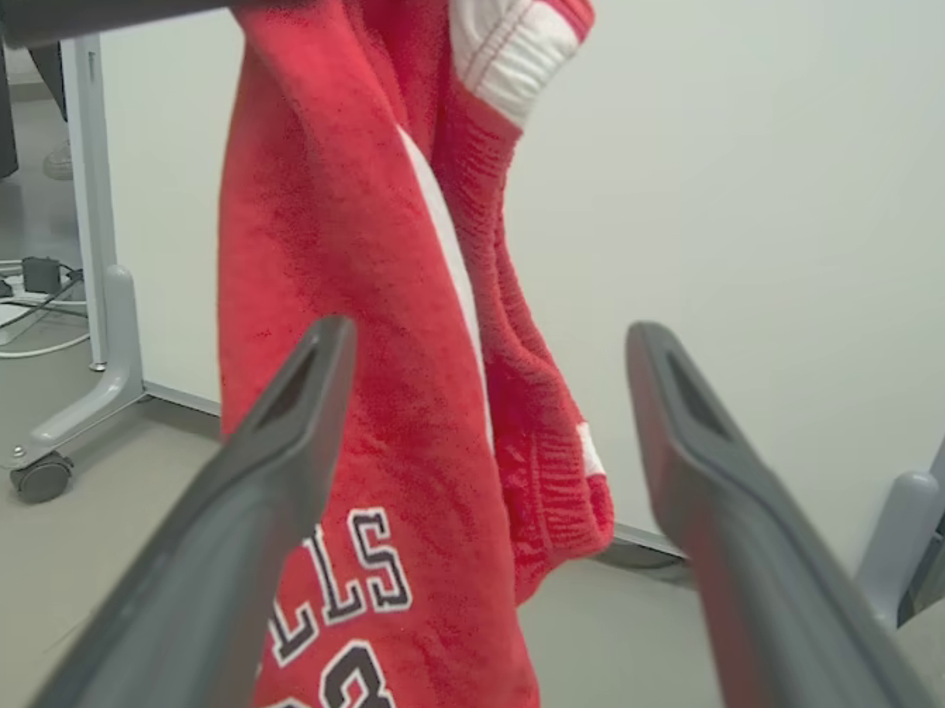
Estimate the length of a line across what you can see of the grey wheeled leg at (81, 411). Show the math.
Actual size ~ 26.2 cm
Edge pixels: (34, 501), (136, 311)
Size in the image = sqrt((136 - 34)**2 + (501 - 311)**2) = 216 px
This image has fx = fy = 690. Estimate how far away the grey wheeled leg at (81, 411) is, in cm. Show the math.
Distance from the camera = focal length * actual size / size in the image = 690 * 26.2 / 216 = 83.7 cm
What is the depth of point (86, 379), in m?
1.09
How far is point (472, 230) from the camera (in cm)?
14.8
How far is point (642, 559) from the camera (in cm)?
84.5
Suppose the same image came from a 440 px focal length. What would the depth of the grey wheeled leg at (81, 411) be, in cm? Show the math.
Distance from the camera = focal length * actual size / size in the image = 440 * 26.2 / 216 = 53.4 cm
